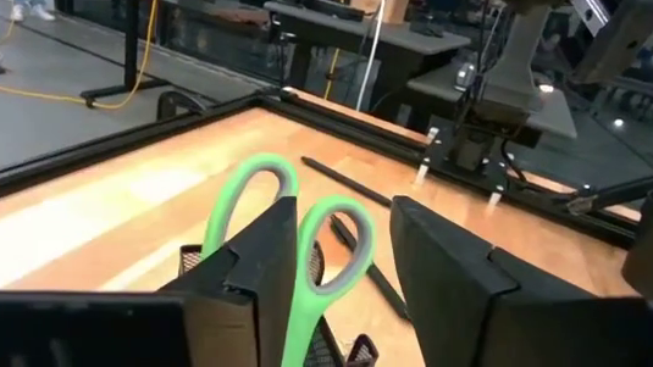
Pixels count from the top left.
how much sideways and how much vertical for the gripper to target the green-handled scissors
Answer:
left by 0.004 m; down by 0.062 m
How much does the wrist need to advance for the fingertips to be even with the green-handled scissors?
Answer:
around 0.041 m
